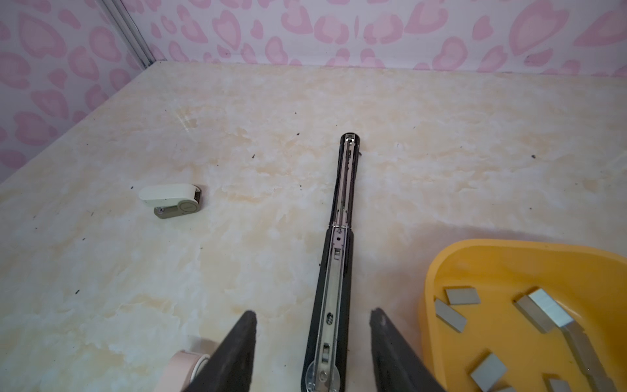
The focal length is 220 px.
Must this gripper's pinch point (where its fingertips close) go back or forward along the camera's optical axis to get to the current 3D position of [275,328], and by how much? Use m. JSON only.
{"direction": "forward", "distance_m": 0.119}

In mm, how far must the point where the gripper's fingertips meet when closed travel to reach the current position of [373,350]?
28

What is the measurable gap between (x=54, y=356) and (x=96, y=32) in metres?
0.670

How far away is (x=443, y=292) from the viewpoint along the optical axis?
210 mm

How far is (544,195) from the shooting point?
0.262 meters

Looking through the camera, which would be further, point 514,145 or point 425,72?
point 425,72

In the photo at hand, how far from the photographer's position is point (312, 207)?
28.5cm

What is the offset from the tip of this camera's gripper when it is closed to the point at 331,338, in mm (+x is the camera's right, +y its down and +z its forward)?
(17, 58, 85)

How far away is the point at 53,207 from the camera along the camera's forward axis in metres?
0.333

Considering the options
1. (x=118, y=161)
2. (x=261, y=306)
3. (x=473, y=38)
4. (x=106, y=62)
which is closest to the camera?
(x=261, y=306)

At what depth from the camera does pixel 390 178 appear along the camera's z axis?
298mm

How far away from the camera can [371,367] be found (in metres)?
0.189

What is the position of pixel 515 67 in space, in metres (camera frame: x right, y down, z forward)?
(0.394, -0.234, 0.425)

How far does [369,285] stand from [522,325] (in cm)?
13.1

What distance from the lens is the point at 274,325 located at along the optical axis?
214 millimetres

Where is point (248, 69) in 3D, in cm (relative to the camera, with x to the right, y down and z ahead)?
(-15.0, -28.0, 51.8)

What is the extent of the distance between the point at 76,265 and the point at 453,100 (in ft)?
1.954

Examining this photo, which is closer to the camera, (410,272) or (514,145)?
(410,272)

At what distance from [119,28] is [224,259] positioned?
69.3 cm

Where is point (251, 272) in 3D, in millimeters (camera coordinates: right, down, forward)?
(-67, 80, 246)

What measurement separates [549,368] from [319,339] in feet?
0.603

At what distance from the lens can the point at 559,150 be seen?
296 millimetres

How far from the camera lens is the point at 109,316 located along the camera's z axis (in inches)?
9.27

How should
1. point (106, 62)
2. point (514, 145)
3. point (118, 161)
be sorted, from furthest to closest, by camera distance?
point (106, 62), point (118, 161), point (514, 145)

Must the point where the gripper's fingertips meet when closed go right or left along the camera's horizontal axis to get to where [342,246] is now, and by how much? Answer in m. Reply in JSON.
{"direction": "right", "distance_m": 0.032}

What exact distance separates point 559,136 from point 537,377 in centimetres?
30.7

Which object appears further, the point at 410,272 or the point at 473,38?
the point at 473,38
